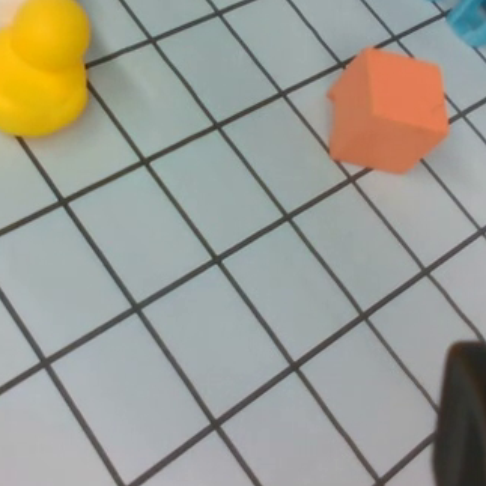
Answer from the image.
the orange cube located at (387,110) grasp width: 0.052 m.
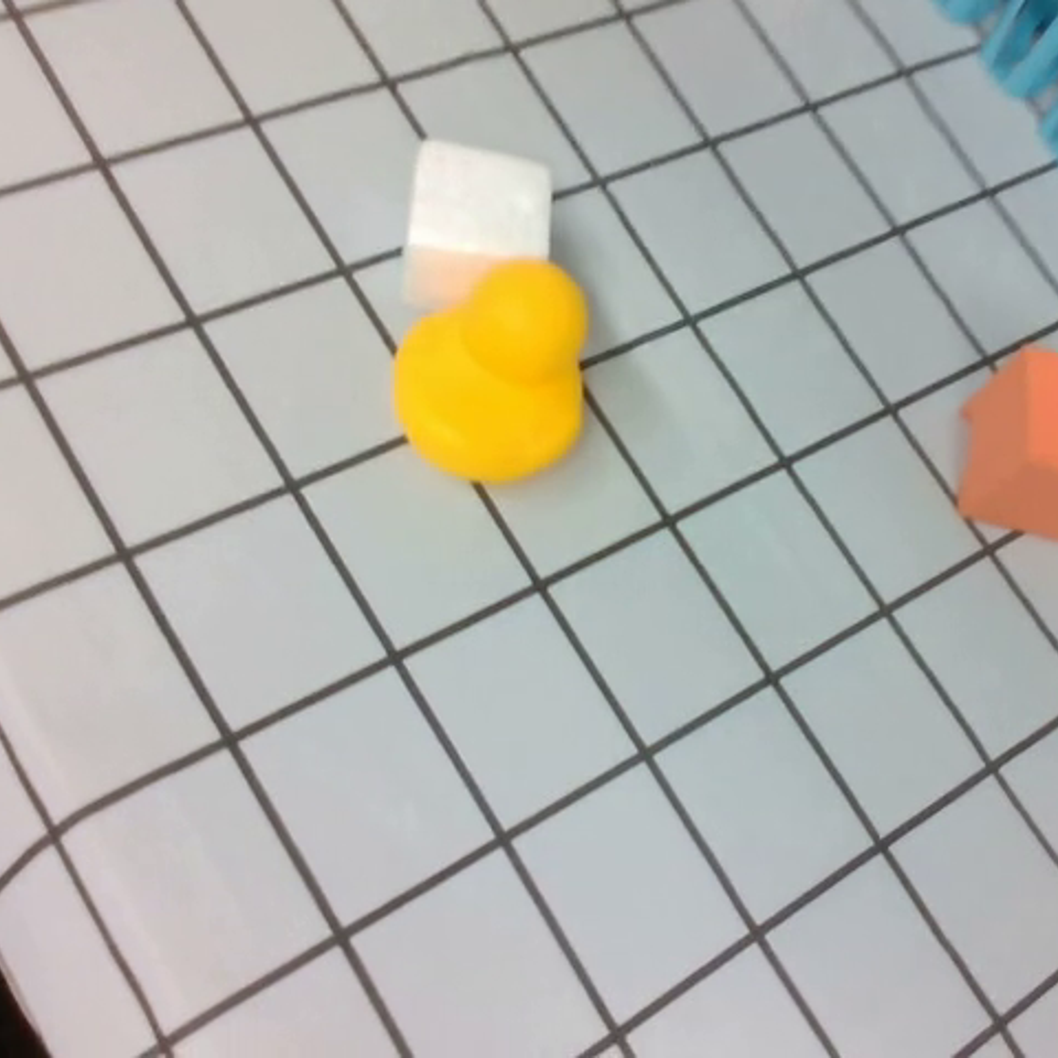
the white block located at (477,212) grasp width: 0.034 m.
